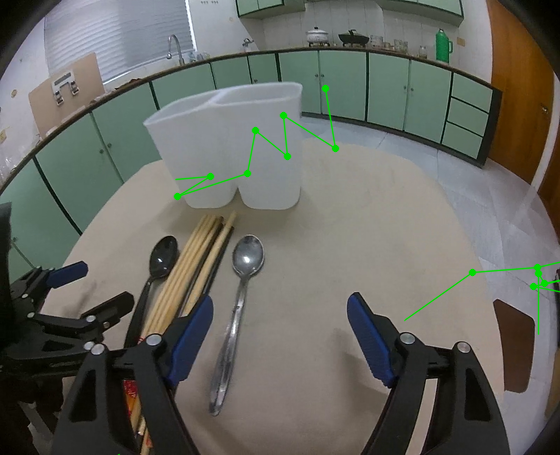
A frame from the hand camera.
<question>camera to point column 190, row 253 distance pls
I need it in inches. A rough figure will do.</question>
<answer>Around 8 inches</answer>
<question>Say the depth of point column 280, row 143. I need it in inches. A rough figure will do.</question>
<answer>Around 6 inches</answer>
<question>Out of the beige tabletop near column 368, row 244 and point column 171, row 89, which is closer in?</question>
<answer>The beige tabletop near column 368, row 244</answer>
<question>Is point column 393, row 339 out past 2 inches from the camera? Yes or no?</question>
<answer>Yes</answer>
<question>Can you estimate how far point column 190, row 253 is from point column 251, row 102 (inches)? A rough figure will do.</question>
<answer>Around 6 inches</answer>
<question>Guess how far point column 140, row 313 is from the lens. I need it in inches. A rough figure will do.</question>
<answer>Around 6 inches</answer>
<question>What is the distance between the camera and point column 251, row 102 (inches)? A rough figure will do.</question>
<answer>Around 5 inches</answer>
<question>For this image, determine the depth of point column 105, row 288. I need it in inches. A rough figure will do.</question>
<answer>Around 7 inches</answer>
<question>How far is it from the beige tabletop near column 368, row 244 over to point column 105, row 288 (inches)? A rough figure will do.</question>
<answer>Around 11 inches</answer>
